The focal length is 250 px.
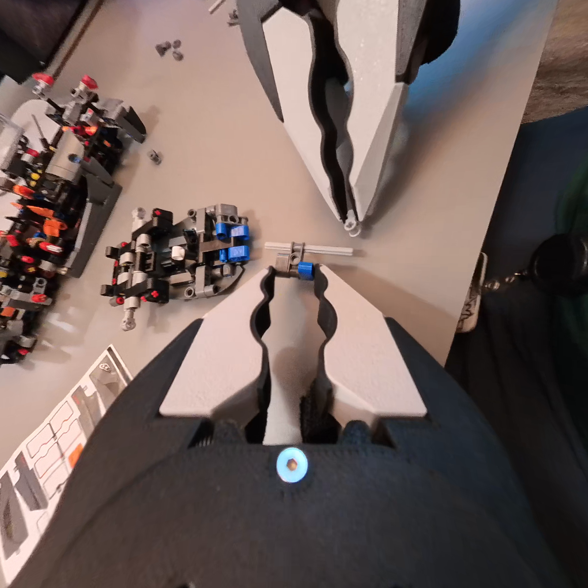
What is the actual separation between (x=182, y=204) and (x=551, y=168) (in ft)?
1.031

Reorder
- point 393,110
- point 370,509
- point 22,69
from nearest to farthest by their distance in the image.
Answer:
point 370,509 → point 393,110 → point 22,69

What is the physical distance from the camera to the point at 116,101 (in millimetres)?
240

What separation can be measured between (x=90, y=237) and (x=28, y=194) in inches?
2.19

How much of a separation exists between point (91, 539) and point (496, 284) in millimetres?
237

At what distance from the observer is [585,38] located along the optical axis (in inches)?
34.38

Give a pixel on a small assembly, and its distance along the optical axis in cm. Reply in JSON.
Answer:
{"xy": [294, 265], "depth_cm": 15.1}

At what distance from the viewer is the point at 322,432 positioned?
0.141 metres

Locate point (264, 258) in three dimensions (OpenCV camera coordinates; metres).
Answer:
(-0.022, -0.026, 0.182)

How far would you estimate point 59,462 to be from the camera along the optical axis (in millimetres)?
189

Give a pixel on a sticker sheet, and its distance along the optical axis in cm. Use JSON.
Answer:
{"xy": [57, 445], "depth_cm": 19.4}

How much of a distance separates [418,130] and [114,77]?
1.257ft

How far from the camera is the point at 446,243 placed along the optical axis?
148 millimetres

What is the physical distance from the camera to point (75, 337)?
8.63 inches

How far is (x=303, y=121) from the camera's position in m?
0.131

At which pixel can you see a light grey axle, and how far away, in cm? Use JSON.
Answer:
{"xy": [331, 250], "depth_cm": 14.9}

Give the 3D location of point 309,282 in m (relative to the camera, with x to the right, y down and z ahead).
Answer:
(0.011, -0.008, 0.168)

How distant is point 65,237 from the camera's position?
24.1 cm

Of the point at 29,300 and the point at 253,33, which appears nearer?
the point at 253,33

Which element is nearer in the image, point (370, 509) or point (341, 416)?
point (370, 509)
